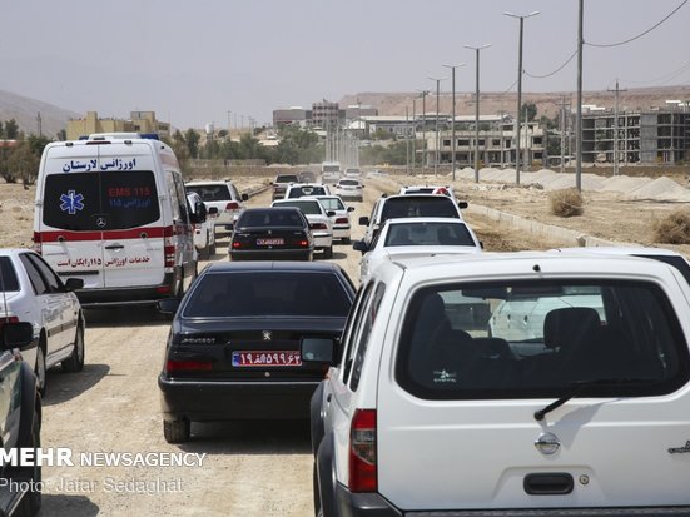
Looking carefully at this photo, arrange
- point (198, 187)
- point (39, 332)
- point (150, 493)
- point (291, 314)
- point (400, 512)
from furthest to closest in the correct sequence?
point (198, 187), point (39, 332), point (291, 314), point (150, 493), point (400, 512)

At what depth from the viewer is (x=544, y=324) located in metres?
5.75

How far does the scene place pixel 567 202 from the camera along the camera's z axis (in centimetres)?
5593

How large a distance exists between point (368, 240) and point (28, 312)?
12.2 m

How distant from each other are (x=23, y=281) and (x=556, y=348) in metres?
9.25

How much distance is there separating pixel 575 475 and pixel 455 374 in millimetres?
597

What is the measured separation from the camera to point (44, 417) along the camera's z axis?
39.3 feet

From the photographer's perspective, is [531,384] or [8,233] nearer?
[531,384]

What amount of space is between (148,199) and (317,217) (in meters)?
13.9

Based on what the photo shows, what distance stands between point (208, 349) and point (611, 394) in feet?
18.2

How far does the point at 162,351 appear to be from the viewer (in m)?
16.8

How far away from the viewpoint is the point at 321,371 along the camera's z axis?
1031 cm

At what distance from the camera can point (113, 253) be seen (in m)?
20.1

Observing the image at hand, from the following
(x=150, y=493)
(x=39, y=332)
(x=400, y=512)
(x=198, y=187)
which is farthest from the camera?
(x=198, y=187)

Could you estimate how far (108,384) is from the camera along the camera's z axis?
1399 centimetres

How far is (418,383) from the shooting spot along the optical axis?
5138 millimetres

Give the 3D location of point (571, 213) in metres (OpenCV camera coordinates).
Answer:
(9.57, -1.90, 55.99)

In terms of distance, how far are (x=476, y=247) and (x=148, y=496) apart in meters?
10.8

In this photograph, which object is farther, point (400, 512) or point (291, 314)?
point (291, 314)

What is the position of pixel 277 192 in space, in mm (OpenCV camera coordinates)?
(-3393, -3330, 66728)

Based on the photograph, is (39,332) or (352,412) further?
(39,332)

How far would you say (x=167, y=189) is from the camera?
20406mm

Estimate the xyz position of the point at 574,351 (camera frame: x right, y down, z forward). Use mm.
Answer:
(911, 369, 5276)
